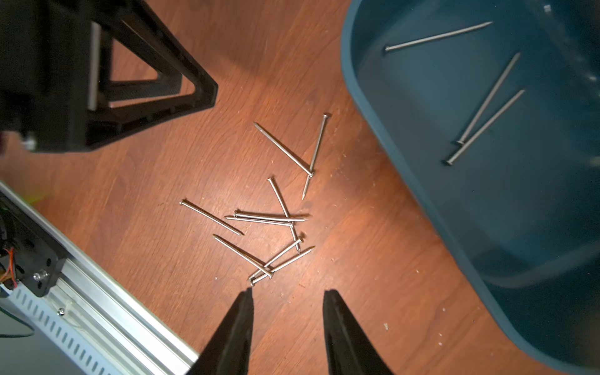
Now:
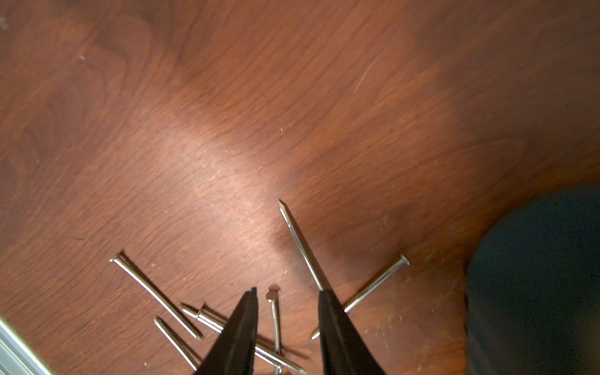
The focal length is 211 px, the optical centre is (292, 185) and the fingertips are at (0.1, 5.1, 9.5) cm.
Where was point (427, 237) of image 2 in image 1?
[332, 100]
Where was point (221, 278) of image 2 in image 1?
[241, 186]
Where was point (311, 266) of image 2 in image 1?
[284, 150]
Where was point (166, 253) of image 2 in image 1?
[208, 186]
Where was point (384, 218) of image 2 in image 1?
[306, 103]
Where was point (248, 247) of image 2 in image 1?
[248, 157]
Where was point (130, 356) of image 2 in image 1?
[205, 277]
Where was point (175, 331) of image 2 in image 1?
[226, 239]
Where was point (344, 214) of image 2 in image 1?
[286, 112]
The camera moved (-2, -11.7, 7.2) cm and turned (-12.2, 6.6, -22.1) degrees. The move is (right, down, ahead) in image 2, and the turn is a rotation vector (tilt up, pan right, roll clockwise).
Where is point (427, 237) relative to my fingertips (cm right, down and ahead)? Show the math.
Same point in image 1: (332, 100)
Lens distortion: small, but non-square pixels can throw off triangulation
Depth by eye: about 10.3 cm
Right of the camera: about 6.6 cm
Down from the camera: about 2.3 cm
From the fingertips = (right, down, depth) - fingertips = (6.6, 2.3, 10.3) - (0.1, 5.1, 9.5) = (6.5, -2.8, 0.8) cm
Would the fingertips close on that exact spot? no
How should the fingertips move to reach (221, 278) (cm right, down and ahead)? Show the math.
Same point in image 1: (241, 186)
Lens distortion: small
Without the rotation = (241, 186) rotated by (12.2, -6.6, 22.1) degrees = (225, 115)
Disparity in y = 115 - 278 = -163 px
Pixels from centre = 115 - 185 = -70 px
Depth = (focal length * move down - pixels from centre * move ahead) / disparity = (211 * (-11.7) - (-70) * 7.2) / (-163) = (-2468.7 - (-504)) / (-163) = -1964.7 / (-163) = 12.1 cm
Right of the camera: about -4.1 cm
Down from the camera: about 5.0 cm
From the fingertips = (right, down, depth) - fingertips = (-4.1, 5.0, 12.1) - (0.1, 5.1, 9.5) = (-4.2, -0.1, 2.6) cm
Would the fingertips close on that exact spot? no
